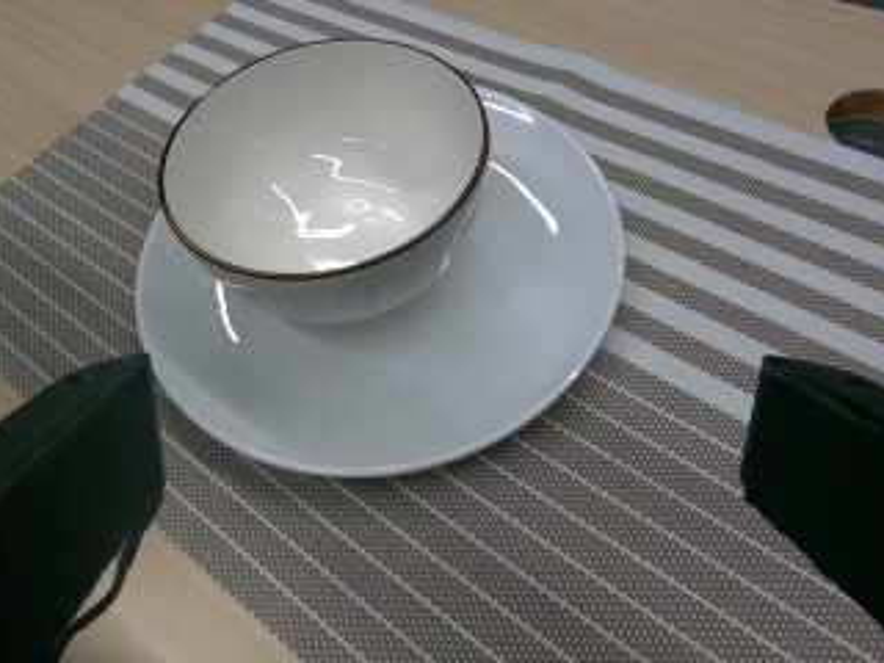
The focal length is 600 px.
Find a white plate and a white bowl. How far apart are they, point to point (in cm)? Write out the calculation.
White plate: at (379, 396), depth ≈ 22.7 cm
White bowl: at (382, 120), depth ≈ 23.0 cm
Offset across the image ≈ 10.5 cm
Depth offset = 23.0 - 22.7 = 0.3 cm
Total distance = √(offset across the image² + depth offset²) = √(10.5² + 0.3²) = 10.5 cm
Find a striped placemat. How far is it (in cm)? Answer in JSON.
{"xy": [575, 548], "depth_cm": 19.8}
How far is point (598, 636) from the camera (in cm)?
18.4
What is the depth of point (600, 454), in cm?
21.2
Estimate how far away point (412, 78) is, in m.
0.23
